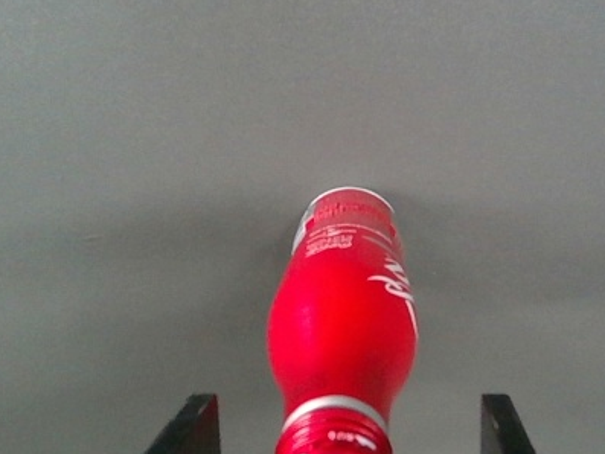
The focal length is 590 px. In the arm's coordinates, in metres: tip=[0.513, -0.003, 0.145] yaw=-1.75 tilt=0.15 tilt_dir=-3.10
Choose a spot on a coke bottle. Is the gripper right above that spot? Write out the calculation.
Coke bottle: at (339, 351)
Spot straight below the gripper: (341, 415)
Offset right in the picture ≈ 0.001 m
Offset up in the picture ≈ 0.019 m
Picture right, in the arm's axes = (cos(yaw), sin(yaw)) = (cos(-1.75), sin(-1.75)) = (-0.178, -0.984)
Picture up, in the arm's axes = (-sin(yaw), cos(yaw)) = (0.984, -0.178)
Move = offset right * picture right + offset up * picture up = 0.001 * (-0.178, -0.984) + 0.019 * (0.984, -0.178) = (0.019, -0.004) m
Goal = tip + move = (0.513, -0.003) + (0.019, -0.004) = (0.532, -0.007) m
Distance to move = sqrt(0.019^2 + (-0.004)^2) = 0.019 m
Lined up (within 0.02 m)? 0.019 < 0.02, so yes
